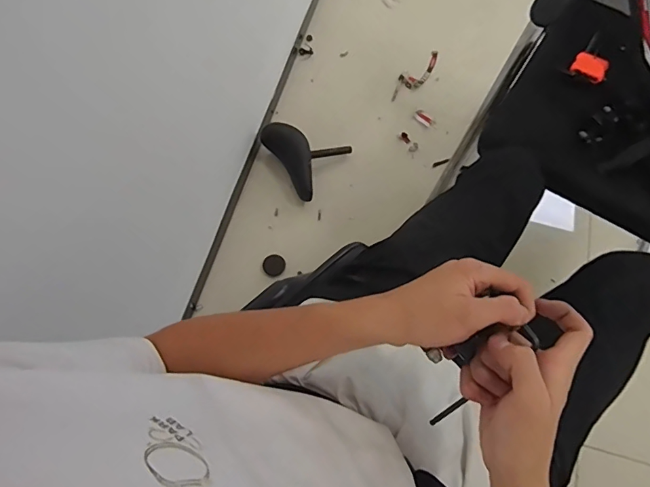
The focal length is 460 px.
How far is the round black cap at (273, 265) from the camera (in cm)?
115.1
